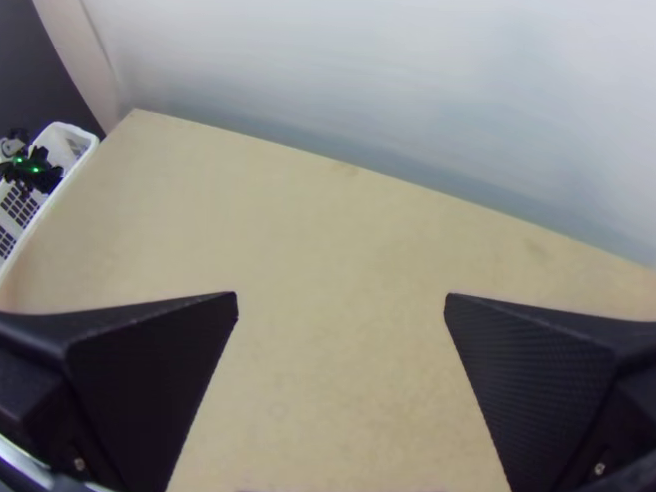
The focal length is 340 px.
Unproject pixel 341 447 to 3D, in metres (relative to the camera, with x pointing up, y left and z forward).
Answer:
(-0.221, -0.012, 0.329)

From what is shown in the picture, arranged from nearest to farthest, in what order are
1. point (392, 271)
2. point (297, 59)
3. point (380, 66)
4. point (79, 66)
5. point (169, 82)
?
point (392, 271) → point (380, 66) → point (297, 59) → point (169, 82) → point (79, 66)

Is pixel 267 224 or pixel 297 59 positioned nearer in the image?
pixel 267 224

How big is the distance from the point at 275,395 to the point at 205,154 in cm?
42.9

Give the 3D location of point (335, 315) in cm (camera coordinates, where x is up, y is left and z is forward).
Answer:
(-8.4, -0.9, 40.7)

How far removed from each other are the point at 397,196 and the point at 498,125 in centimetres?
20.1

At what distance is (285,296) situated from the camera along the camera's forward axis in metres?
0.428

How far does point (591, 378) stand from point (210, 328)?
0.297 feet

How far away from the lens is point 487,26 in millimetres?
342

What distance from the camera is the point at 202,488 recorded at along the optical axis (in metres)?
0.311

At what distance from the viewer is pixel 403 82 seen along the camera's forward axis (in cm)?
48.9

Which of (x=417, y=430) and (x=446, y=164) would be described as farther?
(x=446, y=164)

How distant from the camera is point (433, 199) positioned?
474 millimetres

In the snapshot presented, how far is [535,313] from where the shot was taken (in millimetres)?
66

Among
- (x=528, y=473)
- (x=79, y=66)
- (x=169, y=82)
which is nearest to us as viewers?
(x=528, y=473)

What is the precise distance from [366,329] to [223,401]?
0.633ft

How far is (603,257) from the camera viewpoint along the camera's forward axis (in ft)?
1.263

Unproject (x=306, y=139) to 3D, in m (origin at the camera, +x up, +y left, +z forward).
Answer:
(0.229, 0.048, 0.718)

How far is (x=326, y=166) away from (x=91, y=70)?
115.8cm

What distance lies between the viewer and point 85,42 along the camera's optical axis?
82.7 centimetres

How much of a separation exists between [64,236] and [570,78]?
0.893m

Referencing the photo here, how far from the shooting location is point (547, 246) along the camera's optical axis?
0.410 metres

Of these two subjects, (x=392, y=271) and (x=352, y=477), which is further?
(x=392, y=271)
